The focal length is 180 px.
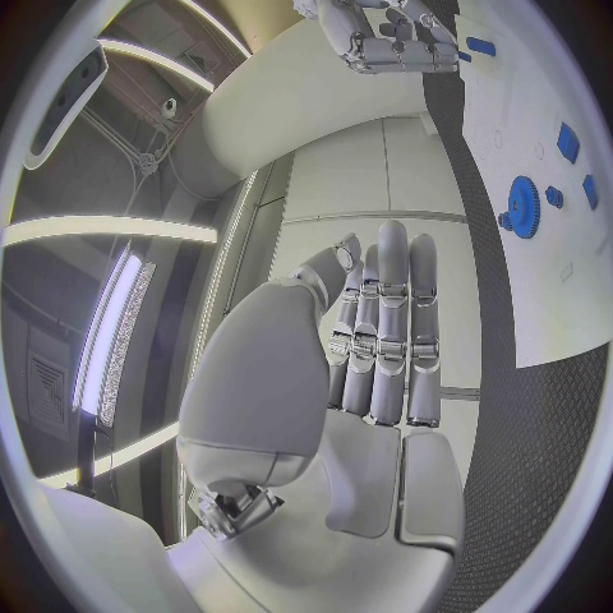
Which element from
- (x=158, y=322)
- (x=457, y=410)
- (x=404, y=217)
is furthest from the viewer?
(x=158, y=322)

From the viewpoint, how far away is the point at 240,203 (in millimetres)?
1584

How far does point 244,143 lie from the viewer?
119.6 centimetres

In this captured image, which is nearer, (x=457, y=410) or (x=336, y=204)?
(x=457, y=410)

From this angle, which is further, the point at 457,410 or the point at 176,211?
the point at 176,211

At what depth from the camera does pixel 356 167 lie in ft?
3.98

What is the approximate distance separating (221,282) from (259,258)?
42.1 centimetres

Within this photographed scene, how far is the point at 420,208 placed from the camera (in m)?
0.93

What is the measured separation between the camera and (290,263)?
130.7 centimetres

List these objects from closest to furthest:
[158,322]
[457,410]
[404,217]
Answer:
[457,410] < [404,217] < [158,322]

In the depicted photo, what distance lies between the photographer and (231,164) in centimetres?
137.3

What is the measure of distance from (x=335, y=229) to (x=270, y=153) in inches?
31.04

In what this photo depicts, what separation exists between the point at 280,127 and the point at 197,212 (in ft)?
4.08

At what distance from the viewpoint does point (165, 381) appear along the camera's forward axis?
4.364 feet

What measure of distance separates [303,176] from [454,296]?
4.808 ft

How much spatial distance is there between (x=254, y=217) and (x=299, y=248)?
2.765ft

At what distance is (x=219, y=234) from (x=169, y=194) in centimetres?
73.6

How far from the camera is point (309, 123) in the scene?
982mm

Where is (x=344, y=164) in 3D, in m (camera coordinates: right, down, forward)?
(0.297, -0.989, 1.282)

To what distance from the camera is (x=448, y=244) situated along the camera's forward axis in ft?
2.75

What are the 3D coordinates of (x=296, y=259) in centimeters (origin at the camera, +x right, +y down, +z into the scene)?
(-9.3, -29.4, 128.9)

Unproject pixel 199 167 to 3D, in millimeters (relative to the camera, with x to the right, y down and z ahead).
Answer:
(-1153, -1190, 1402)
